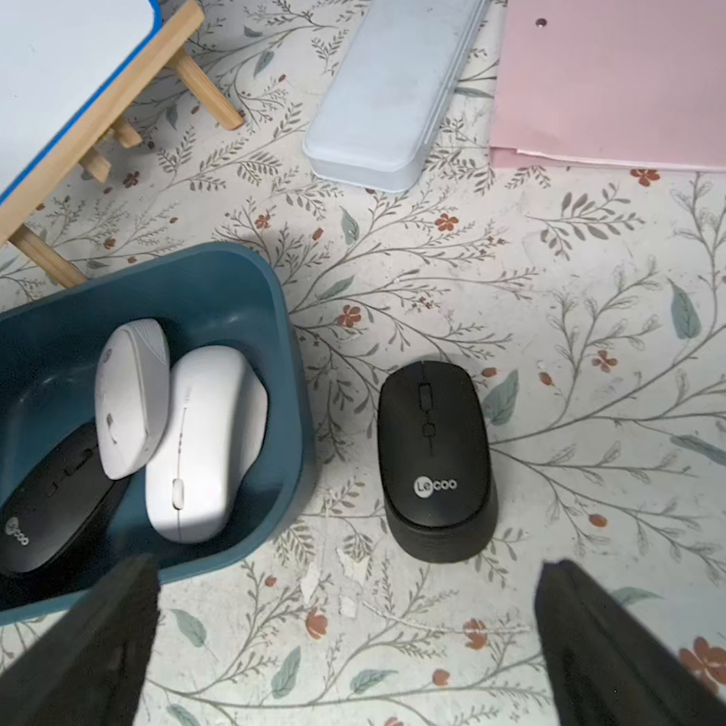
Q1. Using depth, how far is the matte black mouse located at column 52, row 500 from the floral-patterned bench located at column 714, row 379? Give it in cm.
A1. 38.1

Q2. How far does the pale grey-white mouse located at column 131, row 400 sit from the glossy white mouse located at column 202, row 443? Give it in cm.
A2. 4.6

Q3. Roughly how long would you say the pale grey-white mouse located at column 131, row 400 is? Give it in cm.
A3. 8.6

